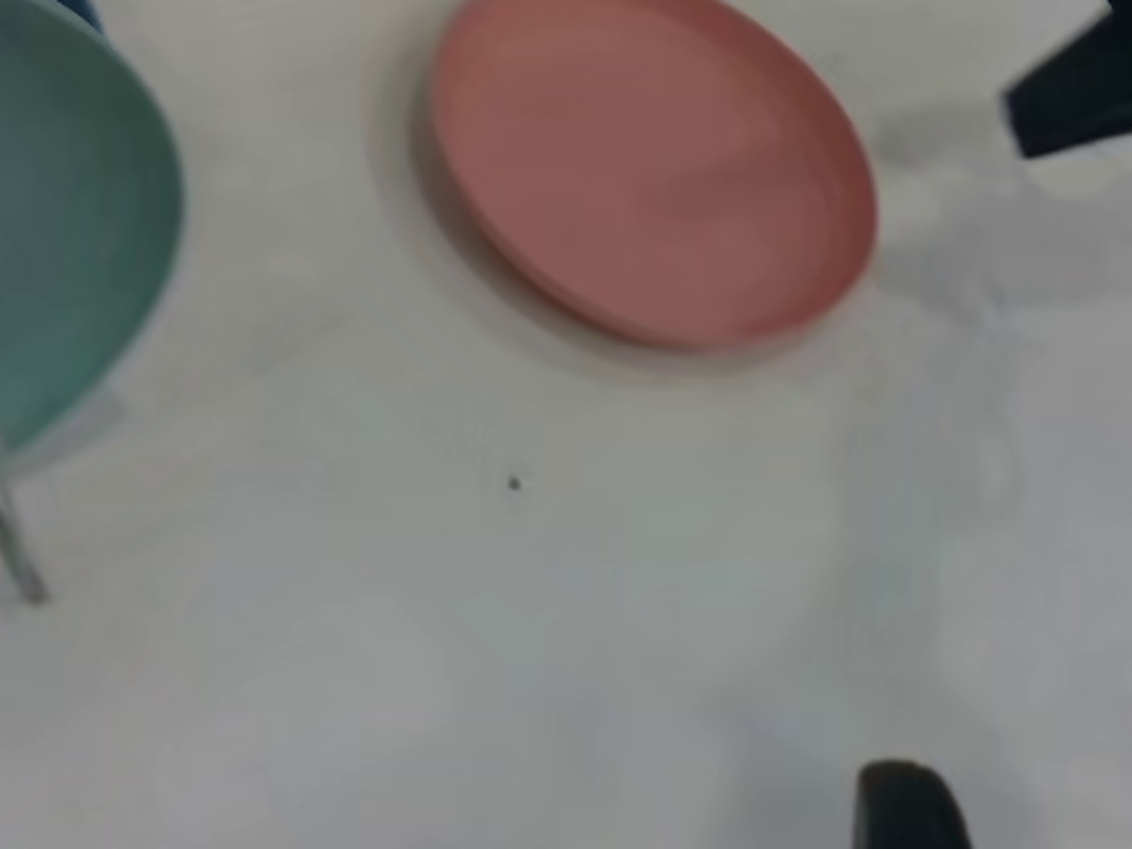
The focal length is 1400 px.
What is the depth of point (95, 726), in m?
0.41
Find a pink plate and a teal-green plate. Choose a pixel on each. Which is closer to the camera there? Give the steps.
Pink plate: pixel (646, 150), depth ≈ 60.8 cm
Teal-green plate: pixel (49, 161), depth ≈ 37.1 cm
Comparison: 37.1 < 60.8
Closer: teal-green plate
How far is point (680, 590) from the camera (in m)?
0.51
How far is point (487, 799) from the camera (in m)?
0.44
